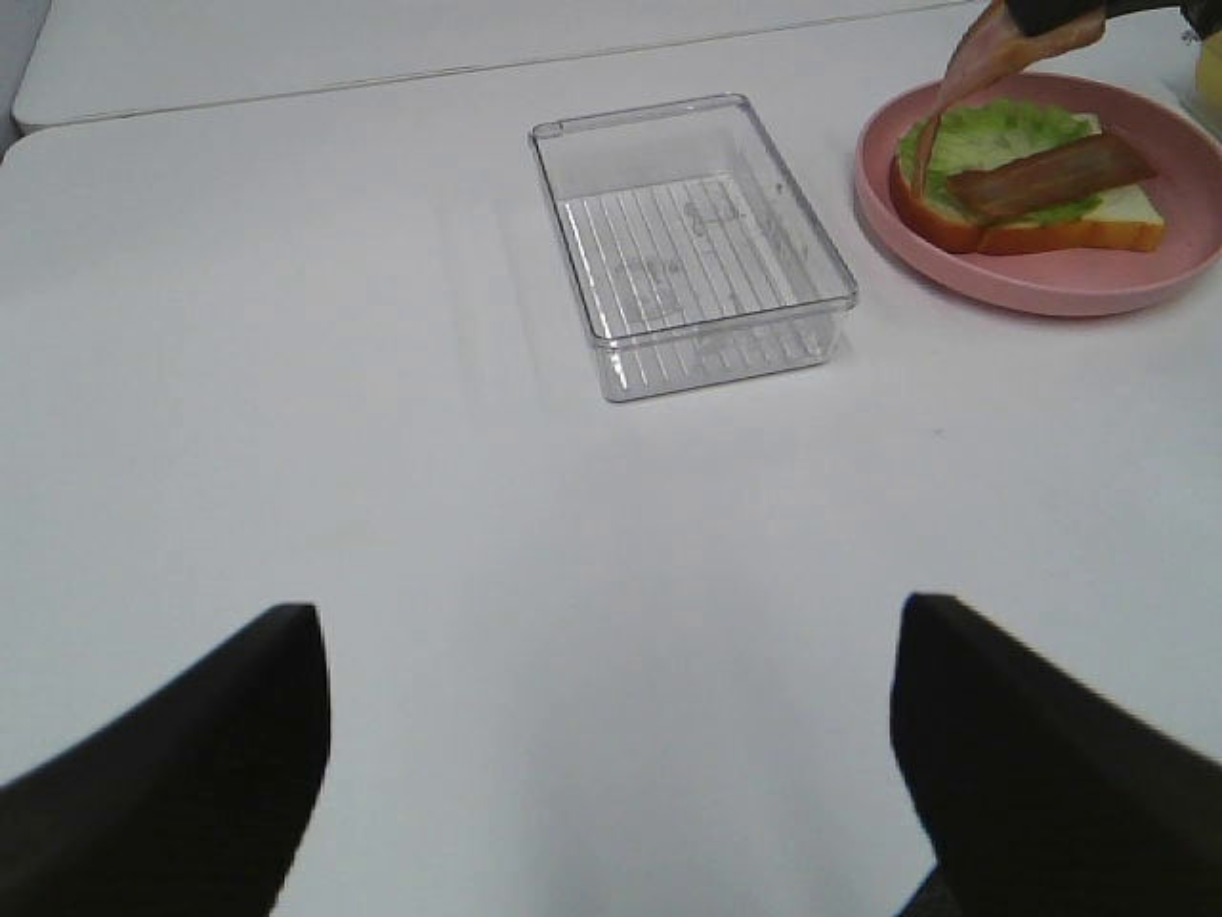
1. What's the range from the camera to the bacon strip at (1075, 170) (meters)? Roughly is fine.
It's 0.54 m away.
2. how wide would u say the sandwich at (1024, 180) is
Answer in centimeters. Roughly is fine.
About 14 cm, judging by the image.
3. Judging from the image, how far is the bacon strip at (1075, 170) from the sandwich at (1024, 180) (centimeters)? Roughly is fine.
Just about 3 cm.
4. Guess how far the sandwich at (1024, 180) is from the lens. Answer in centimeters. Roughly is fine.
Its depth is about 54 cm.
